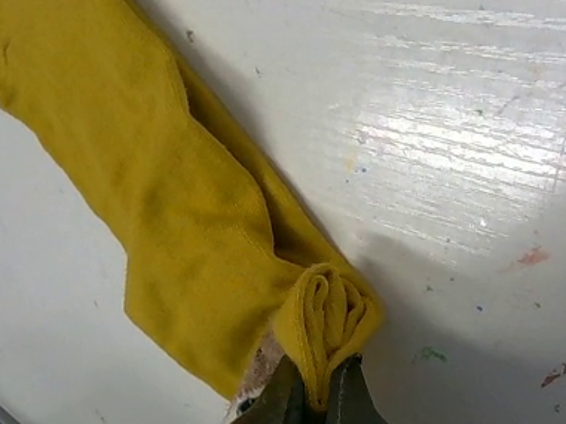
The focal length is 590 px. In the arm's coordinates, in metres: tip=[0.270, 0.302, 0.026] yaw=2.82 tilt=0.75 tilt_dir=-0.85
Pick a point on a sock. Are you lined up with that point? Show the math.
Sock: at (138, 165)
Where the gripper would land, going straight down: (359, 341)
Gap right in the picture ~ -0.072 m
Gap up in the picture ~ 0.038 m
Picture right, in the arm's axes = (cos(yaw), sin(yaw)) = (cos(2.82), sin(2.82)) = (-0.949, 0.316)
Picture up, in the arm's axes = (-sin(yaw), cos(yaw)) = (-0.316, -0.949)
Move = gap right * picture right + gap up * picture up = -0.072 * (-0.949, 0.316) + 0.038 * (-0.316, -0.949) = (0.056, -0.059) m
Goal = tip + move = (0.270, 0.302) + (0.056, -0.059) = (0.326, 0.243) m
Distance to move = sqrt(0.056**2 + (-0.059)**2) = 0.081 m
Lined up (within 0.02 m)? 0.081 >= 0.02, so no
